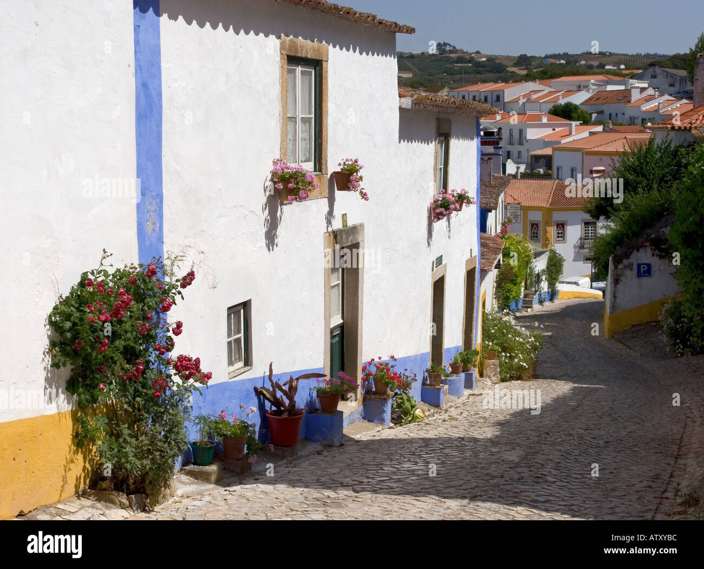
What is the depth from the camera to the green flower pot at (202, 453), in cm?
751.2
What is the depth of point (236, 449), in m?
7.805
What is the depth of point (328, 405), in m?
9.711
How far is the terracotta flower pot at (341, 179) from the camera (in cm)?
1003.1
